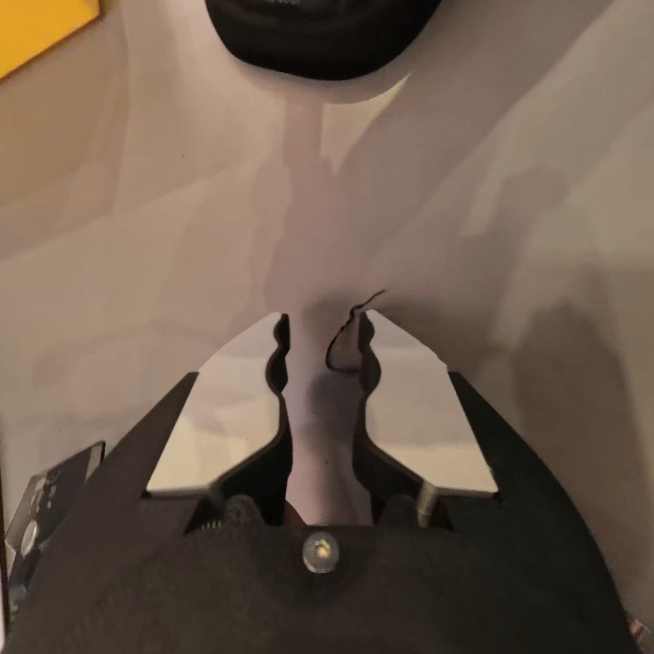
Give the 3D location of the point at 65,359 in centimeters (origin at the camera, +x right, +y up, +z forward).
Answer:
(-17.3, -2.2, 19.7)

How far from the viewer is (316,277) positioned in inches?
6.10

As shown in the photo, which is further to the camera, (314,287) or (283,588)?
(314,287)

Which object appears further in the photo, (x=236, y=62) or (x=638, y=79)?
(x=236, y=62)

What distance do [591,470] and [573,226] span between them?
97 mm

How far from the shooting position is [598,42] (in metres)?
0.129

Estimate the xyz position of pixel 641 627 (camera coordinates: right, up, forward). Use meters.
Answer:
(0.116, -0.111, 0.109)

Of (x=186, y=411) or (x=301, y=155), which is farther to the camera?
(x=301, y=155)

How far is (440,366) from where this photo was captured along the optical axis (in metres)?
0.094

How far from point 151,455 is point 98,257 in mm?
182

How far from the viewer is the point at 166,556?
0.046 meters

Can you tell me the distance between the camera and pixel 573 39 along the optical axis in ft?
0.430

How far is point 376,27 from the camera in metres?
0.139

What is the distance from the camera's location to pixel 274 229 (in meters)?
0.163

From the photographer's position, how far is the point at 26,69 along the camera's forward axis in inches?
8.66

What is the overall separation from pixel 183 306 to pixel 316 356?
0.085 m

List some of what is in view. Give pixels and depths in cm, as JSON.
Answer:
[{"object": "pale tabletop", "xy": [118, 233], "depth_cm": 19.1}]

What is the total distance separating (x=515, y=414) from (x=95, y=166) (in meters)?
0.277
